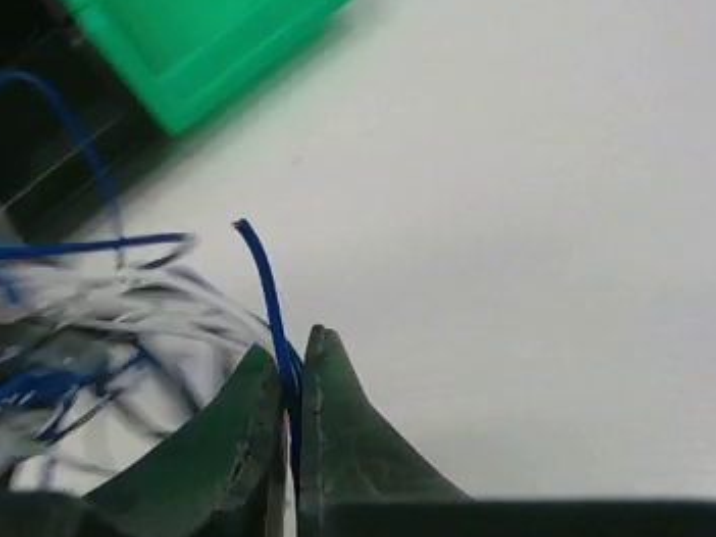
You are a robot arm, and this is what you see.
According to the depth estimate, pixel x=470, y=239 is 37 cm from the camera.
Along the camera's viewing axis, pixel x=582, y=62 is 39 cm out.
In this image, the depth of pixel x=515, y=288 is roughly 35 cm.
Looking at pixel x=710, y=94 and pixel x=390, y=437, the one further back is pixel x=710, y=94.
